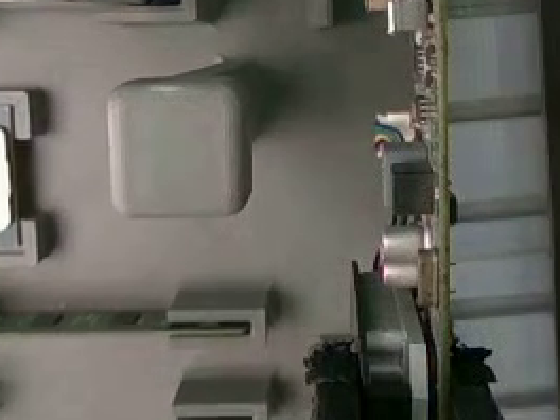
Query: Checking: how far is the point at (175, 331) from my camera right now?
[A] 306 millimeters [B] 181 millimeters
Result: A
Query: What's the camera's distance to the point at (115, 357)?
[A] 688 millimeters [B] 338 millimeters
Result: B
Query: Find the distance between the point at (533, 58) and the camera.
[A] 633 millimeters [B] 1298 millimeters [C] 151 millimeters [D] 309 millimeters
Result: D
